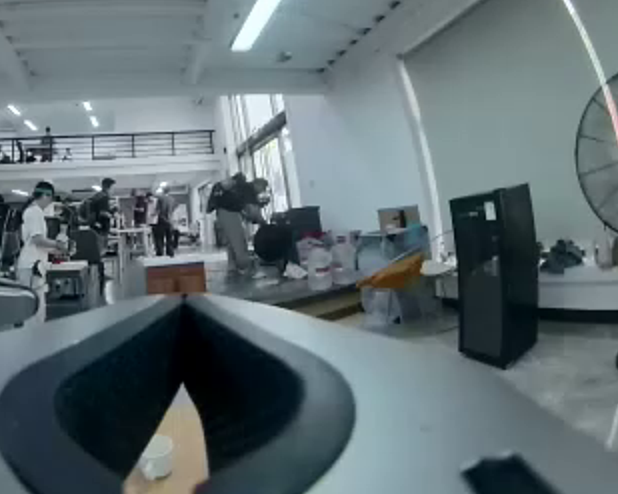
the spot at (359, 207) distance from viewpoint: 4.44 metres.
the spot at (269, 83) depth value: 3.65 metres.
the spot at (341, 155) distance from lens: 4.46 metres.
more distant: the spot at (371, 329) or the spot at (11, 13): The spot at (371, 329).
farther target (the spot at (5, 23), the spot at (363, 263)): The spot at (363, 263).
